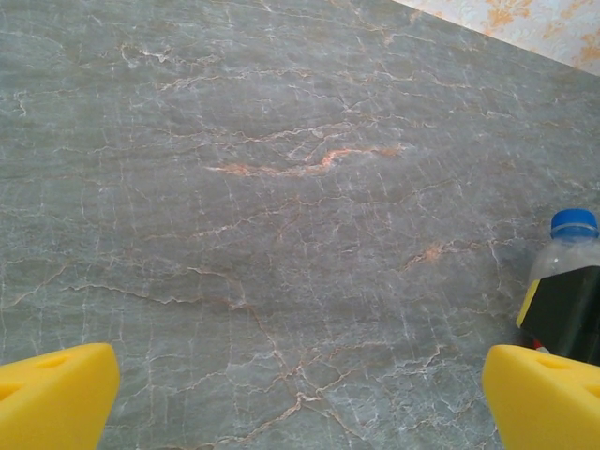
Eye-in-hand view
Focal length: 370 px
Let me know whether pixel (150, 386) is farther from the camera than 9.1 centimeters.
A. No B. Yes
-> B
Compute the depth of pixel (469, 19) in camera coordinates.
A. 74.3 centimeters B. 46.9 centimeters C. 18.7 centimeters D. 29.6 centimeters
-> B
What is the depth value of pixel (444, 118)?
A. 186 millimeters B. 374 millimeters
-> B
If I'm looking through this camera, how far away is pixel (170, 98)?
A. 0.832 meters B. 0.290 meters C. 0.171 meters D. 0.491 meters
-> B
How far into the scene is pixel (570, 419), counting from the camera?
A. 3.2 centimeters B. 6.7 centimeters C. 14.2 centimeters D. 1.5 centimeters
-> B
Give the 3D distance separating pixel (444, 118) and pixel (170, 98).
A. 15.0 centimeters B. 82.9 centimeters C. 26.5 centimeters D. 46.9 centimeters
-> C
